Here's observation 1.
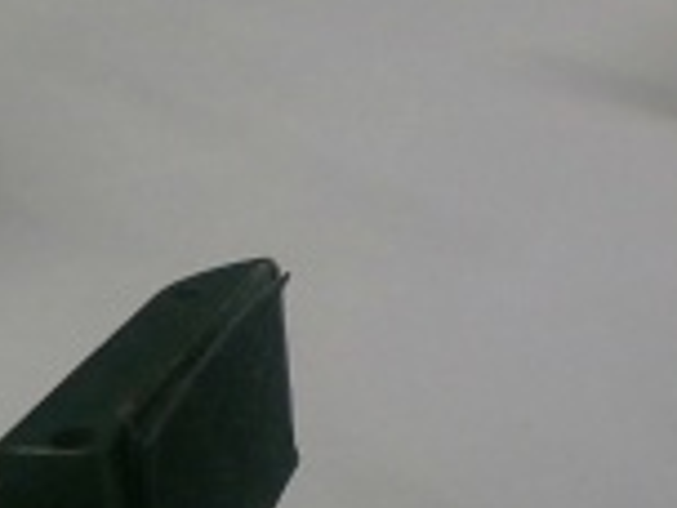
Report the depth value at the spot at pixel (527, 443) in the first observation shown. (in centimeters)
19.0 centimetres
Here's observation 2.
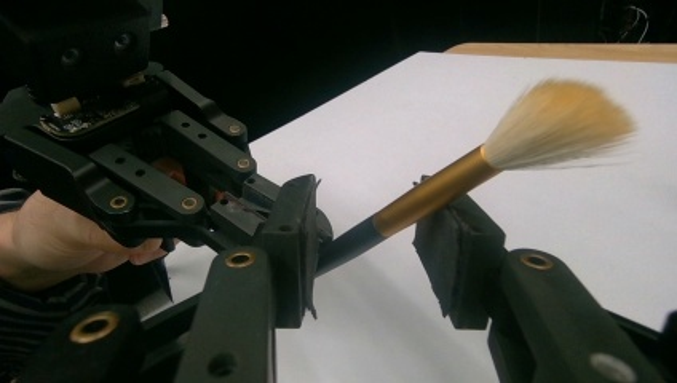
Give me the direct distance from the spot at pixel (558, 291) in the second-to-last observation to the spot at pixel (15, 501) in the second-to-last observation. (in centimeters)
16.8 centimetres
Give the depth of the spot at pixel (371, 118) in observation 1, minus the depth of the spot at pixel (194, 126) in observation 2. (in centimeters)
15.6 centimetres
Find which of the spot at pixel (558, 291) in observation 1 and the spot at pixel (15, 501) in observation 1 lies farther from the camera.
the spot at pixel (558, 291) in observation 1
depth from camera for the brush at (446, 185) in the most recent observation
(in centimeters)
7.7 centimetres
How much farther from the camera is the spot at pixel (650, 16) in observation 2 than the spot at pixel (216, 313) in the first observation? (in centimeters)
135.1 centimetres
